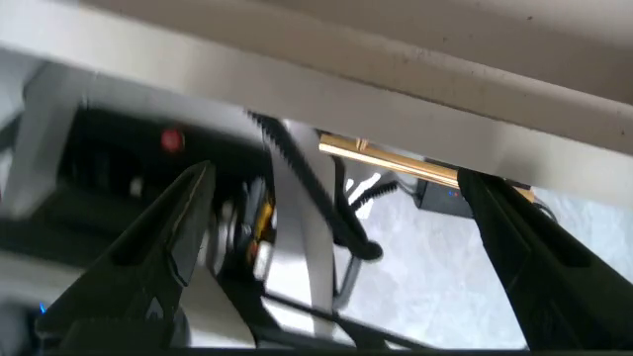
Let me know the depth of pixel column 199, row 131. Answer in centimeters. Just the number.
42.9
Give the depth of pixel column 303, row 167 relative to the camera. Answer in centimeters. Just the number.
42.1
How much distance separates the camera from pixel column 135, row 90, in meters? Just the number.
0.408
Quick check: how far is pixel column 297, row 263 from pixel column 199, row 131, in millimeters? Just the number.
238
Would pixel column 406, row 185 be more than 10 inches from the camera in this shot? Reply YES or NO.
YES
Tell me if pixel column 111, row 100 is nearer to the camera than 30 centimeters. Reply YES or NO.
NO
